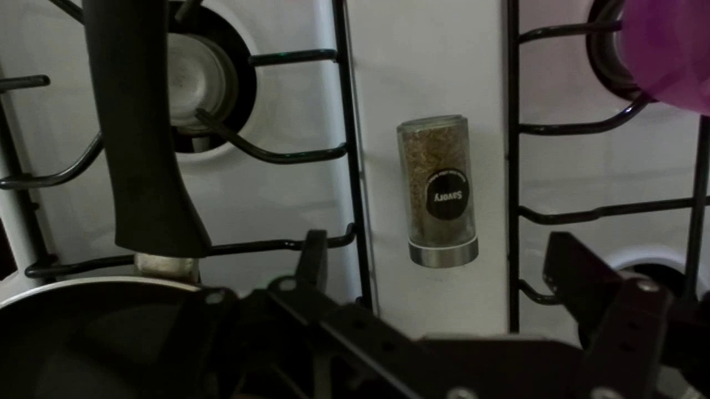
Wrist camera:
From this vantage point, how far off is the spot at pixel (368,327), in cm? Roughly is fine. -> About 9 centimeters from the camera.
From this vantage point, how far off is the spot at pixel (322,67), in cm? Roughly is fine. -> About 28 centimeters from the camera.
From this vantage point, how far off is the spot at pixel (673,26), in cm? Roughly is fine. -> About 21 centimeters from the camera.
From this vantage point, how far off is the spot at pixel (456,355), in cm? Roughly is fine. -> About 9 centimeters from the camera.
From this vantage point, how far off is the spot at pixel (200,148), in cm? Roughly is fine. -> About 30 centimeters from the camera.
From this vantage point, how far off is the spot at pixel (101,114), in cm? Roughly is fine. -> About 17 centimeters from the camera.
